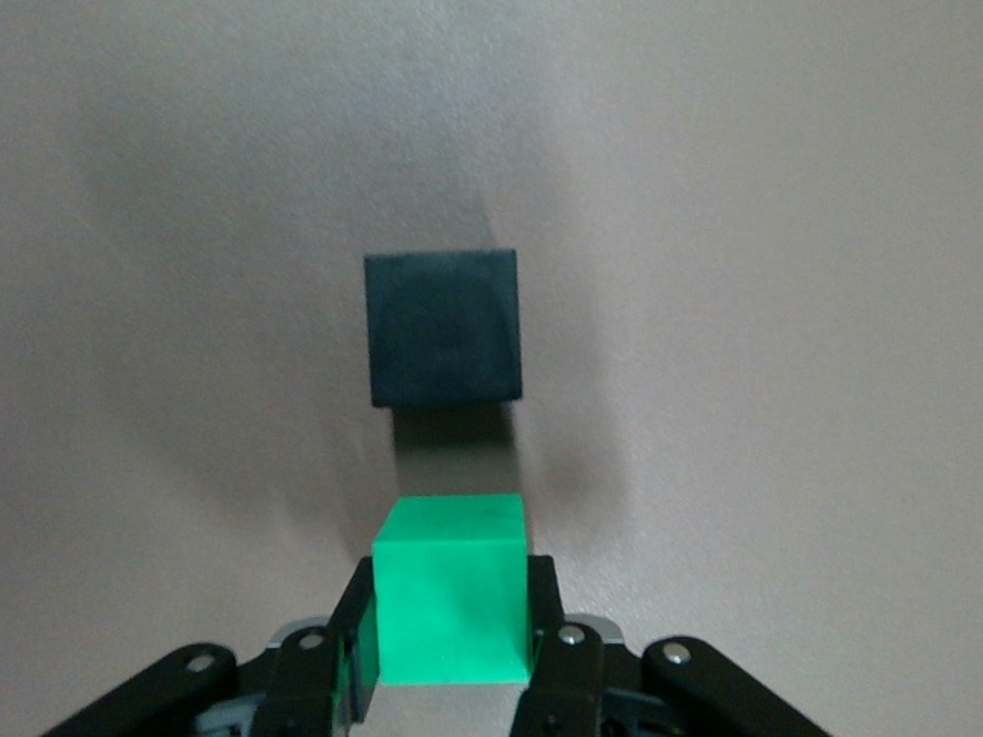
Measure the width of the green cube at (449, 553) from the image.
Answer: approximately 3.4 centimeters
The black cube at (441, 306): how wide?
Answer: approximately 3.4 centimeters
